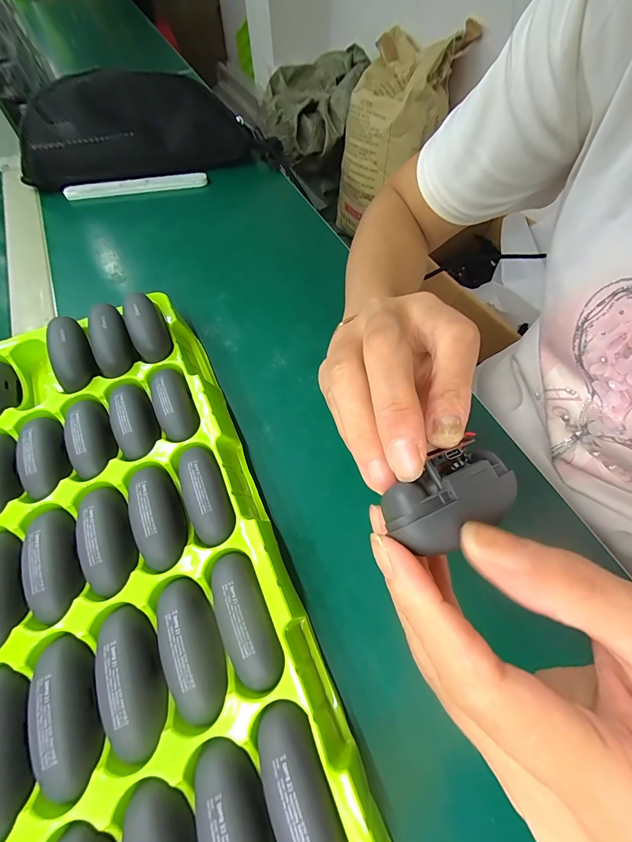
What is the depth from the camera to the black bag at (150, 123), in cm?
43.7
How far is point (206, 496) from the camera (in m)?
0.204
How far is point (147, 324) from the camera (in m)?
0.260
